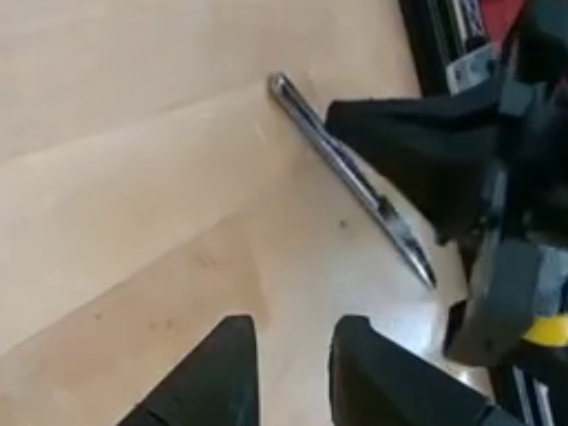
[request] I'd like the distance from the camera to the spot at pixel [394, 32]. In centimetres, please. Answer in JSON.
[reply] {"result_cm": 50}
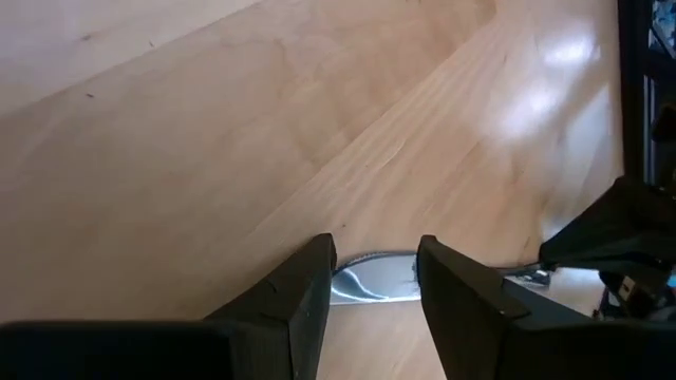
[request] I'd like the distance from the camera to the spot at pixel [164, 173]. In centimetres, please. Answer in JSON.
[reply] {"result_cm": 8}
